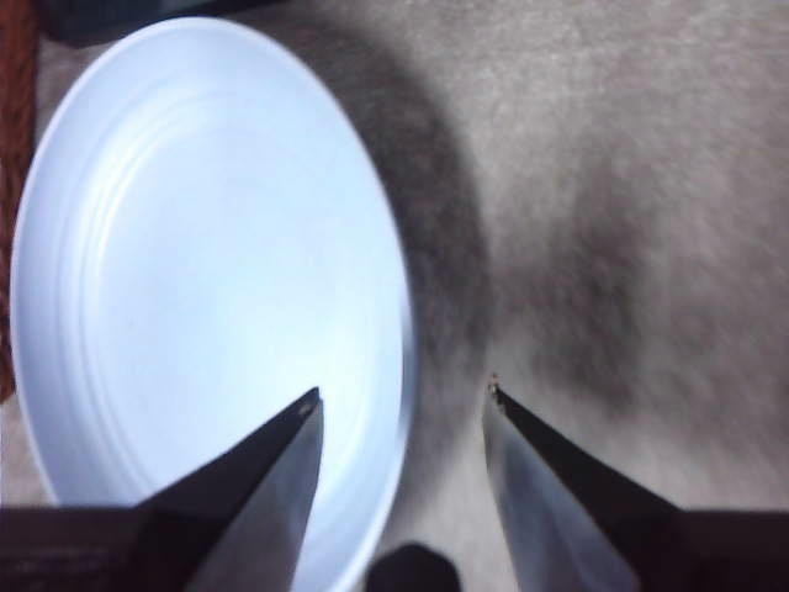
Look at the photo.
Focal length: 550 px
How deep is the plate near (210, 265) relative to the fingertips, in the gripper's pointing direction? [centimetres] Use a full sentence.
Ignoring sideways offset, the plate near (210, 265) is ahead of the fingertips along the gripper's pointing direction by 9.4 centimetres.
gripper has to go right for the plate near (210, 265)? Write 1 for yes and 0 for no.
0
